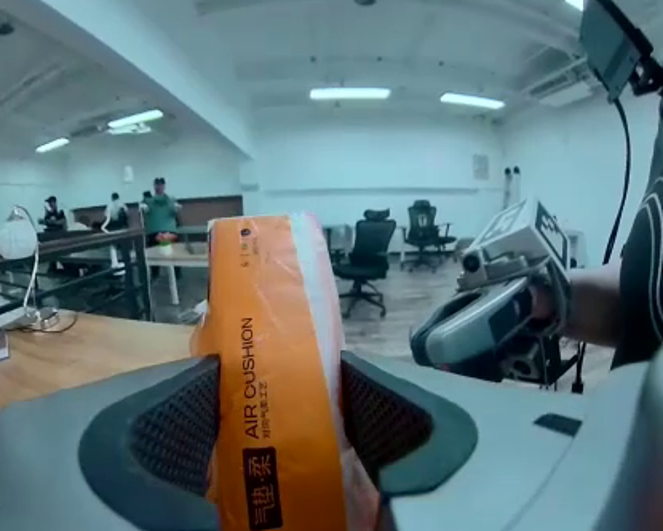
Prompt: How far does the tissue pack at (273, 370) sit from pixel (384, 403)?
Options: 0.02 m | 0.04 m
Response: 0.04 m

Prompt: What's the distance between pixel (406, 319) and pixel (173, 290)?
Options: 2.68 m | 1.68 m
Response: 2.68 m

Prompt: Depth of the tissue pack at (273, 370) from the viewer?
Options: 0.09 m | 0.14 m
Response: 0.09 m

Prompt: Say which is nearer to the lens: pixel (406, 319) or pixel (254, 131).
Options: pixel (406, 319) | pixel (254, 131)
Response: pixel (406, 319)

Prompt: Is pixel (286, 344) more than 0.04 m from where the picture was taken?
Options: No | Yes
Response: Yes

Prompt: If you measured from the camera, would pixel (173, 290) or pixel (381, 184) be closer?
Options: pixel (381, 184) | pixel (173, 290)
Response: pixel (173, 290)

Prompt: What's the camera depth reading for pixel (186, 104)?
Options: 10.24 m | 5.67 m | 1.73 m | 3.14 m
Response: 1.73 m

